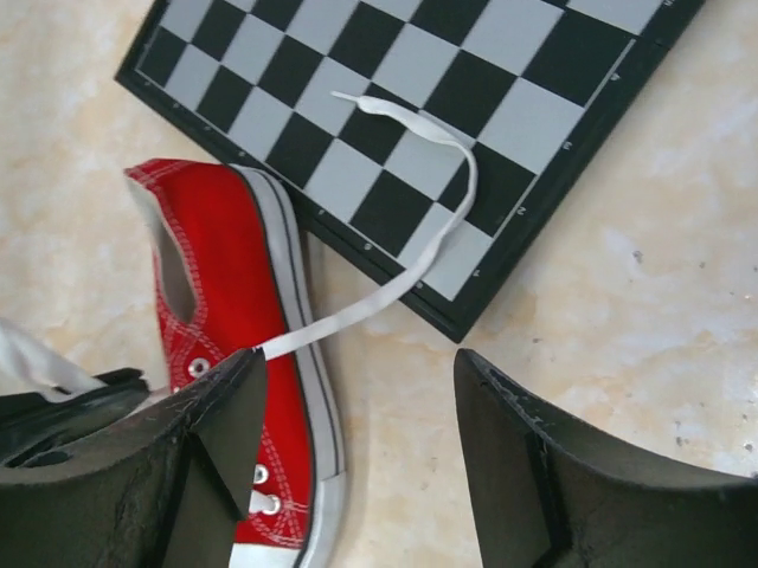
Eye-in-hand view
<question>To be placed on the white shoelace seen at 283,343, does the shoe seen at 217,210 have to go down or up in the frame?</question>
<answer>Down.</answer>
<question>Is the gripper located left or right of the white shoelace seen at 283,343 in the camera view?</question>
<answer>Right.</answer>
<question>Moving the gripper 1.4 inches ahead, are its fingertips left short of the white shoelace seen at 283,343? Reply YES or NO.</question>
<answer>YES.</answer>
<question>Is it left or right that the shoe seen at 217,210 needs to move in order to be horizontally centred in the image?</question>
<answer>Right.</answer>
